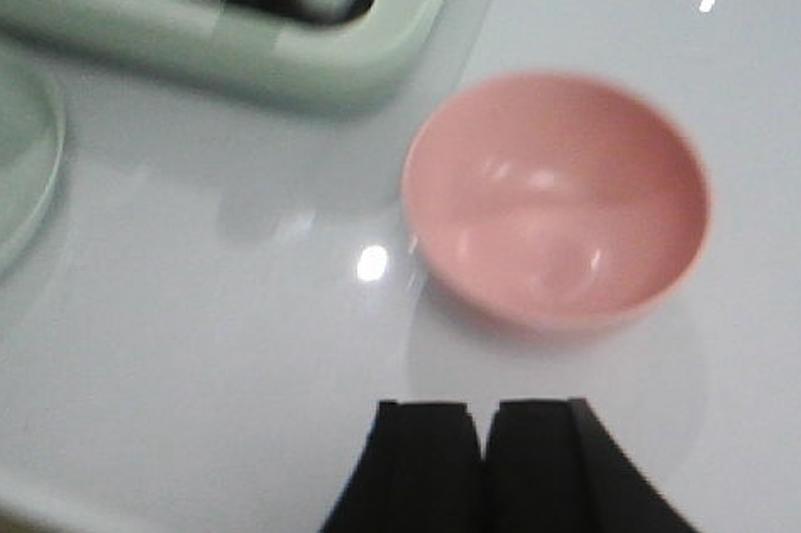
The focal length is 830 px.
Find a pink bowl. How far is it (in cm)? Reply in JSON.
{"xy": [557, 198], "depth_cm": 40.8}
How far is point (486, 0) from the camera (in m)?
0.523
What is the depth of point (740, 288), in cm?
40.7
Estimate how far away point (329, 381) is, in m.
0.366
